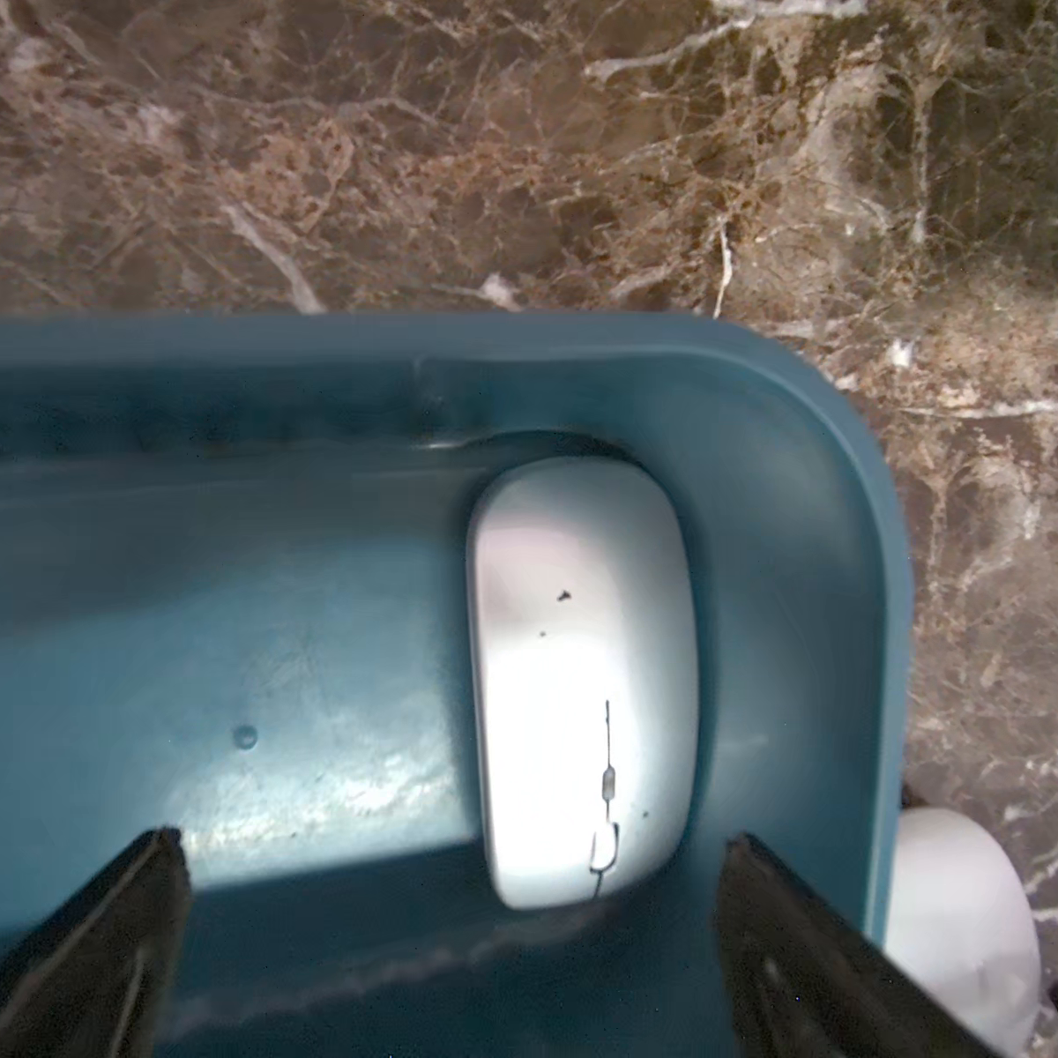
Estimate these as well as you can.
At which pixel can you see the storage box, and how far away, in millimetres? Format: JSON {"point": [808, 440], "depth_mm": 98}
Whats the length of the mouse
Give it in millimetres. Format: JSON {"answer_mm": 97}
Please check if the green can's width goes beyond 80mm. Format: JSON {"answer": null}
